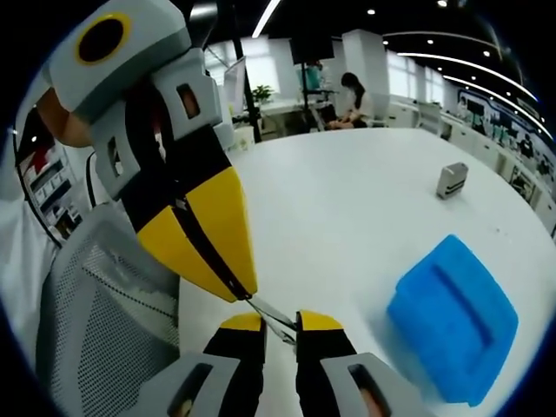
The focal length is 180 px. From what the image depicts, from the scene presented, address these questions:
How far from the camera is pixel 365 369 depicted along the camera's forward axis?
4.4 centimetres

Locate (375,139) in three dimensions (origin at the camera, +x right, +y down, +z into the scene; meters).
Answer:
(0.348, -0.299, 0.556)

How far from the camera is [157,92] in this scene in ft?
0.174

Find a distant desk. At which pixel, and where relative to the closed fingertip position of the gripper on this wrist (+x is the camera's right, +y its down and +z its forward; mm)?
[401, 115], offset (1908, -1739, 1933)

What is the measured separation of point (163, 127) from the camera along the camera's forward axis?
60 mm

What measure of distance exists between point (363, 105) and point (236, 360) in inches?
86.31

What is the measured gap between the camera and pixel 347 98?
5.518 feet

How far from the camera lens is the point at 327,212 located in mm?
290

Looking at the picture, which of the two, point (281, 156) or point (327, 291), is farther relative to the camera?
point (281, 156)

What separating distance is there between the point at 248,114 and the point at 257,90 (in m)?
2.352

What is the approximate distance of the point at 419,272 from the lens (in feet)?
0.436

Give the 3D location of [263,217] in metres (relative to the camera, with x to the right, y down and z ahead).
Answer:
(-0.027, -0.007, 0.301)

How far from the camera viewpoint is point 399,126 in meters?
2.208

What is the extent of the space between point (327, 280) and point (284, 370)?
11.1 centimetres

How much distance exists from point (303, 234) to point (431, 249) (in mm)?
197

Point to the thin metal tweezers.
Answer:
[270, 317]

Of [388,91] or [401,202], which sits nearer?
[401,202]

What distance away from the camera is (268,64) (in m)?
2.704
